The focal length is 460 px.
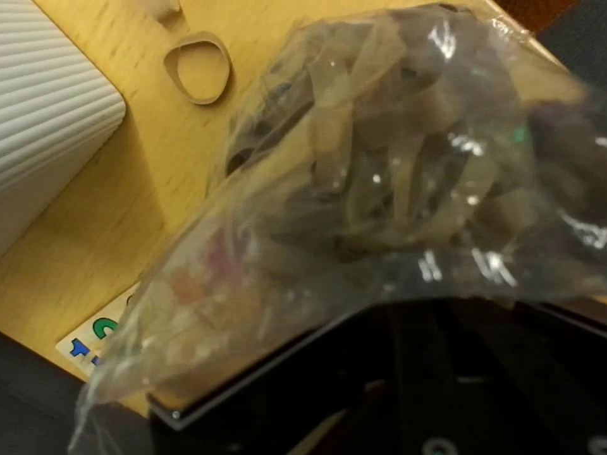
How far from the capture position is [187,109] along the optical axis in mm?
321

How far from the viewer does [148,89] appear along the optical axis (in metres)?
0.320

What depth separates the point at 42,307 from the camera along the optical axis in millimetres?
419

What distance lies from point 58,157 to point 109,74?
0.090 metres

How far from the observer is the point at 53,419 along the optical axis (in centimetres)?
45.7

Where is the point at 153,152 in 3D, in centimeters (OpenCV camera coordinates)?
(-10.6, -5.4, 33.9)

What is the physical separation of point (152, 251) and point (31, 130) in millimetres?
157

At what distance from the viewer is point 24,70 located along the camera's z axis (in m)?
0.253

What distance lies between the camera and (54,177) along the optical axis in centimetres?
28.8

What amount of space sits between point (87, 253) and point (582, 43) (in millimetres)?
993

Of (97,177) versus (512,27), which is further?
(97,177)

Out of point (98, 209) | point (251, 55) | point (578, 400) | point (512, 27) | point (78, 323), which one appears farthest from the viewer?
point (78, 323)

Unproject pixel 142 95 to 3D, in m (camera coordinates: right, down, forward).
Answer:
(-0.108, -0.090, 0.322)

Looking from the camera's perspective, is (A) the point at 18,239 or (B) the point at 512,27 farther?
(A) the point at 18,239

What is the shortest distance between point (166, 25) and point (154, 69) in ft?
0.097

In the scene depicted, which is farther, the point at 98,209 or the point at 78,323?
the point at 78,323

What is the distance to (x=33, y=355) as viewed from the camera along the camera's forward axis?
17.48 inches

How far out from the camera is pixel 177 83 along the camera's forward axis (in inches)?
12.31

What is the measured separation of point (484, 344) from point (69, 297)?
1.289 ft

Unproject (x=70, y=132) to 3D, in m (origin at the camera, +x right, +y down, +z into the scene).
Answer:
(-0.126, -0.052, 0.261)

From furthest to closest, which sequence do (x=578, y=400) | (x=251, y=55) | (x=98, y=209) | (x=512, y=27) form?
(x=98, y=209)
(x=251, y=55)
(x=512, y=27)
(x=578, y=400)

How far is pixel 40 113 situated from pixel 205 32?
0.360 feet

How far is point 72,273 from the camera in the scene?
1.308ft
